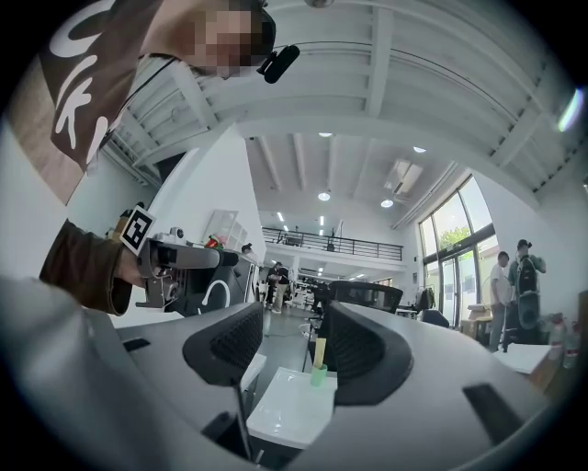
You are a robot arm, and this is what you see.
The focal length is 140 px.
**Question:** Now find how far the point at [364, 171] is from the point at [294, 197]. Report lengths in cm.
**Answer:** Looks like 378 cm.

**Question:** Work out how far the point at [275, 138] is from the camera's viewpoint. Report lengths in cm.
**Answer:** It's about 503 cm away.

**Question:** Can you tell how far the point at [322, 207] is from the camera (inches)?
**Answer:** Depth: 281 in.

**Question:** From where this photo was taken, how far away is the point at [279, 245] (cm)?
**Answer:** Approximately 720 cm.

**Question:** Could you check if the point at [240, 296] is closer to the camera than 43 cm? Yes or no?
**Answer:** No

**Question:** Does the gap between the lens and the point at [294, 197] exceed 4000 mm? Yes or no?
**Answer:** Yes

